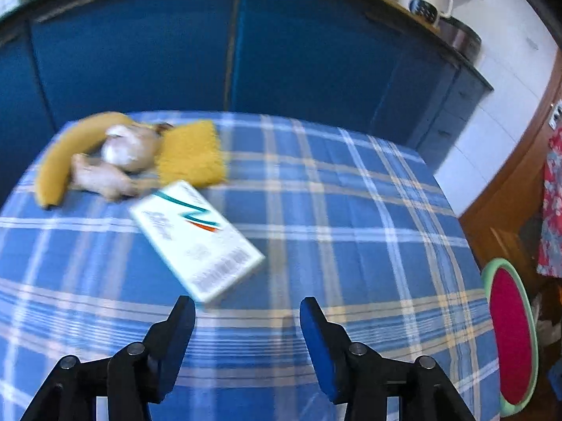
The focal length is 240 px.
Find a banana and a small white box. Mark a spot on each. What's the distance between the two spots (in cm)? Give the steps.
Banana: pixel (87, 135), depth ≈ 20.1 cm
Small white box: pixel (207, 254), depth ≈ 14.9 cm
Offset across the image ≈ 19.0 cm
Depth offset = 20.1 - 14.9 = 5.2 cm
Straight-line distance = sqrt(offset across the image^2 + depth offset^2) = sqrt(19.0^2 + 5.2^2) = 19.7 cm
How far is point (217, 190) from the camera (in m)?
0.204
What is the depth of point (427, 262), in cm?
18.5
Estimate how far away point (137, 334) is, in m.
0.132
